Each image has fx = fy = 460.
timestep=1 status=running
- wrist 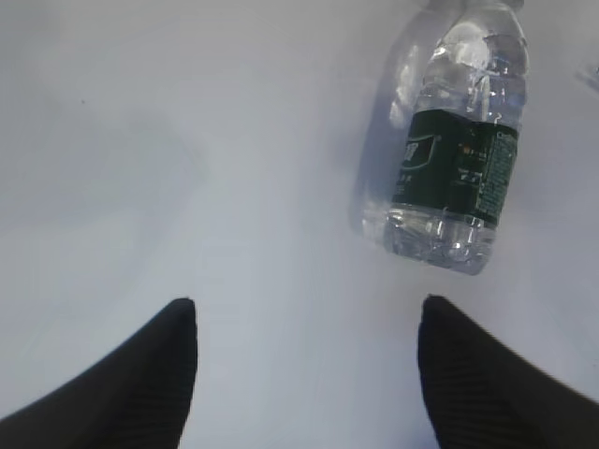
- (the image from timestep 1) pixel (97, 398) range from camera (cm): 7
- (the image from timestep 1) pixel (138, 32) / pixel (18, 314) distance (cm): 19
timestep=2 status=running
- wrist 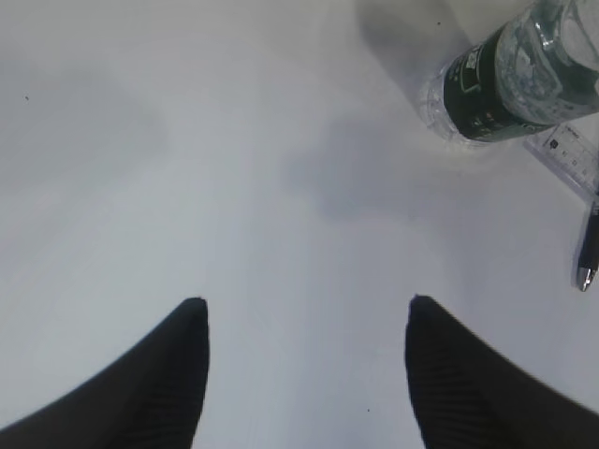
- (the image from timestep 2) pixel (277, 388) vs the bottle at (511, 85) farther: pixel (277, 388)
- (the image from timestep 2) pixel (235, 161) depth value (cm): 29
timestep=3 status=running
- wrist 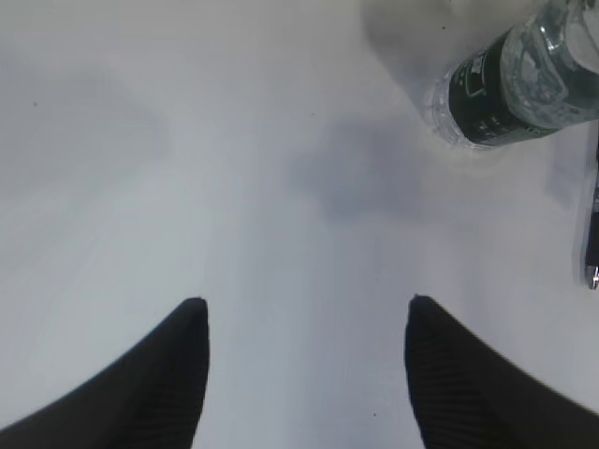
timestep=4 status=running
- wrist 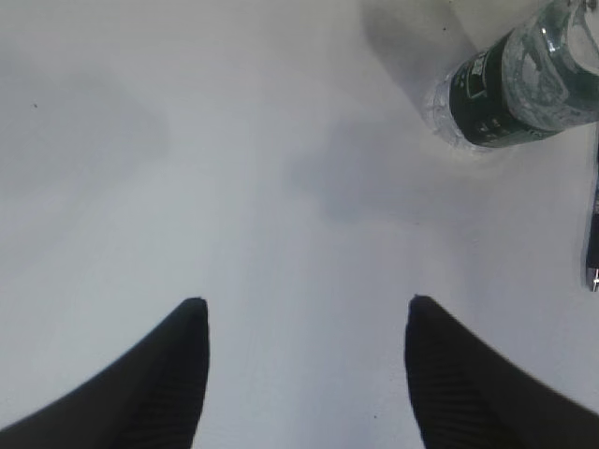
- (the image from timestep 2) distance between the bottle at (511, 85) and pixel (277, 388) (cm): 22
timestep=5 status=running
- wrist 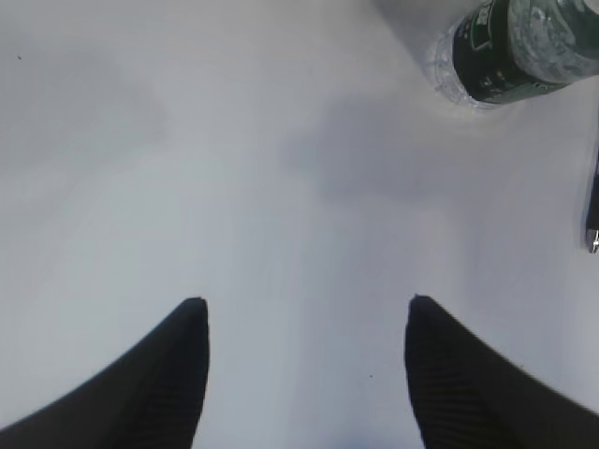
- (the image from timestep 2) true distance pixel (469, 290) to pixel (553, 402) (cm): 25
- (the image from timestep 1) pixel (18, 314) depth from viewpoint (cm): 29
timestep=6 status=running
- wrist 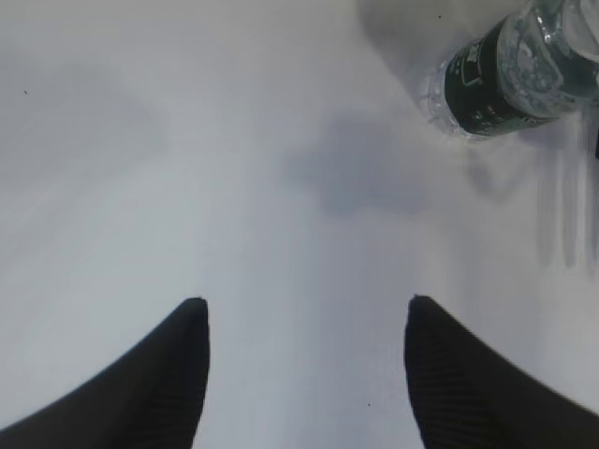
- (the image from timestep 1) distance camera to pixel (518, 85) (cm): 25
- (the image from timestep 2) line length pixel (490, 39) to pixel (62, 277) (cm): 27
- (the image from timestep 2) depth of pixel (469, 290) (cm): 31
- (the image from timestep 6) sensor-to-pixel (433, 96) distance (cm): 29
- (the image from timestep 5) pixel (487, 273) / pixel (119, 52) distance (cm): 26
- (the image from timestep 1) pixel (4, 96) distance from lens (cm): 30
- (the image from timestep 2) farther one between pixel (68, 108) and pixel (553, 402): pixel (68, 108)
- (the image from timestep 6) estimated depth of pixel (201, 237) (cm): 27
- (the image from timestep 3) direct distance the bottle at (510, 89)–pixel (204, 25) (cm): 17
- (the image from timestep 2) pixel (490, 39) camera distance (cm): 24
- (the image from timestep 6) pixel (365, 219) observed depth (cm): 29
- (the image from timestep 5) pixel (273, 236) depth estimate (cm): 27
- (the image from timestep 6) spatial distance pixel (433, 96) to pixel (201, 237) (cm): 17
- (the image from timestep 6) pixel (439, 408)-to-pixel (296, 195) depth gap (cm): 18
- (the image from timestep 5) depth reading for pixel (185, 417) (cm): 10
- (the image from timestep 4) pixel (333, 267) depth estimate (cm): 28
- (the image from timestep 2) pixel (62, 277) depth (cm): 27
